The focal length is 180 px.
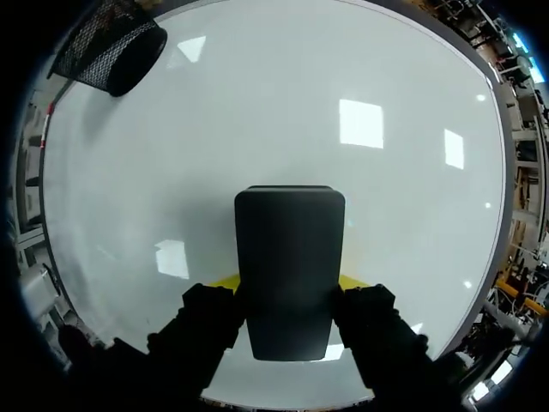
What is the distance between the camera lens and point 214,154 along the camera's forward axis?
106mm

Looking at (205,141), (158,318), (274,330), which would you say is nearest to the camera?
(274,330)

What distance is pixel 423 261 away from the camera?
11.4 cm

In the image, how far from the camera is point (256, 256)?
83 mm

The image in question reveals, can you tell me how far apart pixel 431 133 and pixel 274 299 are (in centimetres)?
16.8

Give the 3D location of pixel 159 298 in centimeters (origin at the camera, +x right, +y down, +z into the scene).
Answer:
(-11.4, 8.4, 12.1)

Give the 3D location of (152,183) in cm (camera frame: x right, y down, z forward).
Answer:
(-9.8, -1.7, 10.7)

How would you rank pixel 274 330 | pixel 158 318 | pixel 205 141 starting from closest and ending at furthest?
pixel 274 330
pixel 205 141
pixel 158 318

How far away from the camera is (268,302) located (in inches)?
3.31

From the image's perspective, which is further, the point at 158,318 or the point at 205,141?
the point at 158,318

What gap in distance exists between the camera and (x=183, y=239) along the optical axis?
0.113 metres

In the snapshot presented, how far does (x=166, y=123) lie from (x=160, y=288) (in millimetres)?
136

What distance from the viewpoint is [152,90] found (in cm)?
9.5

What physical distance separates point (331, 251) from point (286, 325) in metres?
0.049

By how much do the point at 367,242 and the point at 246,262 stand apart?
81 millimetres

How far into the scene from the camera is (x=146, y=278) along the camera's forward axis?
0.386 feet

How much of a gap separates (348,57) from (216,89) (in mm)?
101

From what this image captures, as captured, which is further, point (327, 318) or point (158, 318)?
point (158, 318)

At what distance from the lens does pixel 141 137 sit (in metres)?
0.102

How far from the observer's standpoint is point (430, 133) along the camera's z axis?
10.3 cm

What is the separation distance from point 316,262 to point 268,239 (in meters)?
0.026

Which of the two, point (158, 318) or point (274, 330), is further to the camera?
point (158, 318)

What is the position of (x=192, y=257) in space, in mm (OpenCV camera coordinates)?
(-67, 37, 115)
